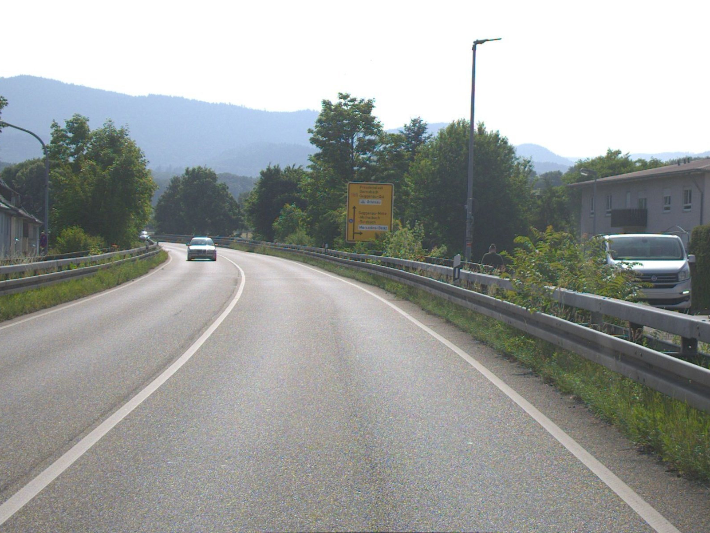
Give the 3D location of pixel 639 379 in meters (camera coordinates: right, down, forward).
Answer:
(2.41, 0.96, 12.89)

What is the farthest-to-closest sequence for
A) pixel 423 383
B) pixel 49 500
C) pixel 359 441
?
pixel 423 383, pixel 359 441, pixel 49 500

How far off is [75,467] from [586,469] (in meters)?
3.34

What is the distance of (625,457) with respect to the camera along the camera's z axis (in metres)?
10.5

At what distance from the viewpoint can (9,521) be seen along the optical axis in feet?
26.5

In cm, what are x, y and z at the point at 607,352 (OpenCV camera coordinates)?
(233, 79, 1399)

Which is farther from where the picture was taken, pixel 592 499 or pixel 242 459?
pixel 242 459

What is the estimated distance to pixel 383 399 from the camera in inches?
555

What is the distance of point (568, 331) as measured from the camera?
16310mm

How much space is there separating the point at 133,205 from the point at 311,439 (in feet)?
203

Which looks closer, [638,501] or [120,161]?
[638,501]

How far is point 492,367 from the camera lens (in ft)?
57.0

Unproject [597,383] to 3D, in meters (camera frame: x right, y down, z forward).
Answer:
(2.22, 1.07, 13.90)

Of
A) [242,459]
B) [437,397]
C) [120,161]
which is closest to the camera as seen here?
[242,459]

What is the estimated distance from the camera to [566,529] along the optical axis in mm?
7949

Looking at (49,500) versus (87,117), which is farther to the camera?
(87,117)

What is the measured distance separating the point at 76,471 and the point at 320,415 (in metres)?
3.30

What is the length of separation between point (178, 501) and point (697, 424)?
133 inches

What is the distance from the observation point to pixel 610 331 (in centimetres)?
1572

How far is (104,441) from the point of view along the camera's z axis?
440 inches

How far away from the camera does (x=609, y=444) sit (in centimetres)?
1118

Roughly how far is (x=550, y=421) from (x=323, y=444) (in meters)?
2.30

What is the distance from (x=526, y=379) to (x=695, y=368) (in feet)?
15.1
